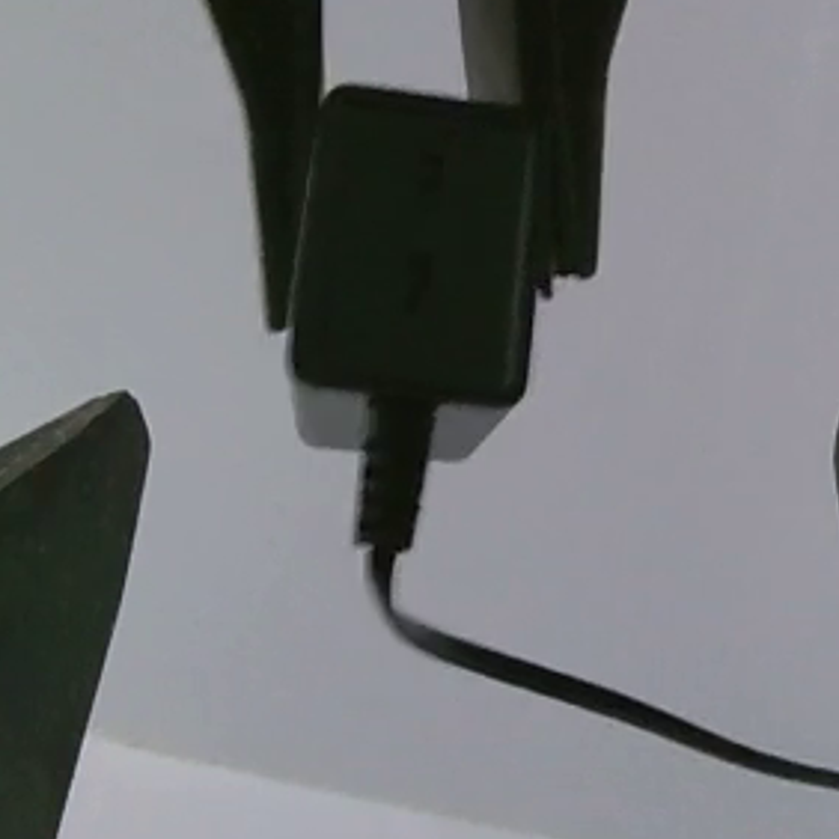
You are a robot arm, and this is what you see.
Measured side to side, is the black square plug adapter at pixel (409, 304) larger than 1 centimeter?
yes

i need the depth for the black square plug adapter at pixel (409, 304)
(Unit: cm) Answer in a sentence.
Looking through the camera, the black square plug adapter at pixel (409, 304) is about 12.5 centimeters away.

